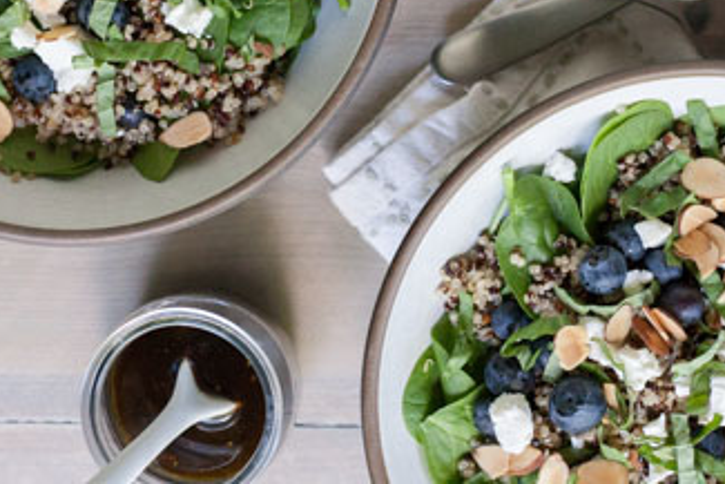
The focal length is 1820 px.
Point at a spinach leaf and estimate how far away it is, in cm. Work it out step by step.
Pixel: (616, 150)
Opposite edges: (581, 215), (661, 103)
Size in the image = √((661 - 581)² + (215 - 103)²) = 138 px
True size ≈ 4.3 cm
Distance from the camera = focal length × true size / size in the image = 1820 × 4.3 / 138 = 56.7 cm
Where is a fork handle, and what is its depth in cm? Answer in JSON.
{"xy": [569, 12], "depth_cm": 60.3}
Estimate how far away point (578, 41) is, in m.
0.61
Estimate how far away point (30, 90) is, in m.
0.57
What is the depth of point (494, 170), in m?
0.56
